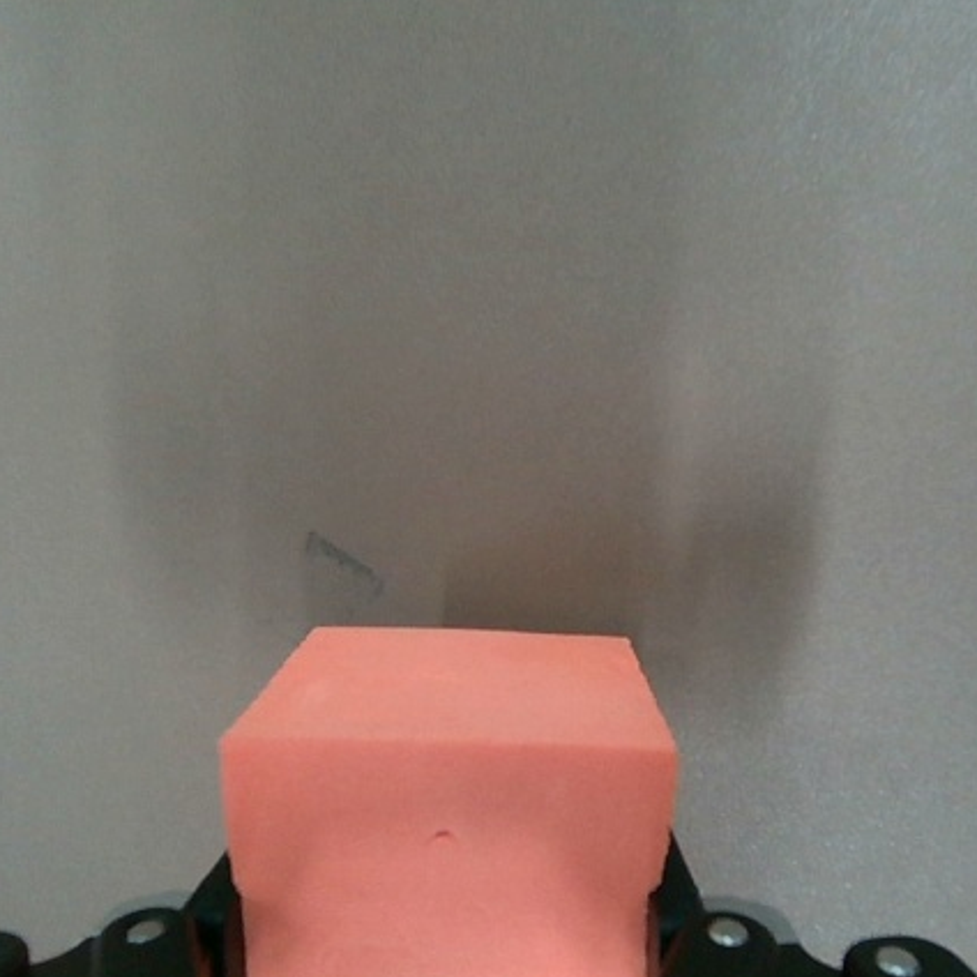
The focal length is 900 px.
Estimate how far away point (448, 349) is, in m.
0.184
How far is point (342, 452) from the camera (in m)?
0.191
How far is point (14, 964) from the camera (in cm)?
10.6
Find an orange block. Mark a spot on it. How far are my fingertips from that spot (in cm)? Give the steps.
Where the fingertips would meet: at (460, 879), depth ≈ 16.4 cm
Orange block: at (450, 798), depth ≈ 11.9 cm
Ahead = object depth - fingertip depth = 11.9 - 16.4 = -4.5 cm
Right of the fingertips ≈ 0.1 cm
Down from the fingertips ≈ -2.8 cm
Straight-line distance = √(ahead² + right² + down²) = √((-4.5)² + 0.1² + (-2.8)²) = 5.3 cm
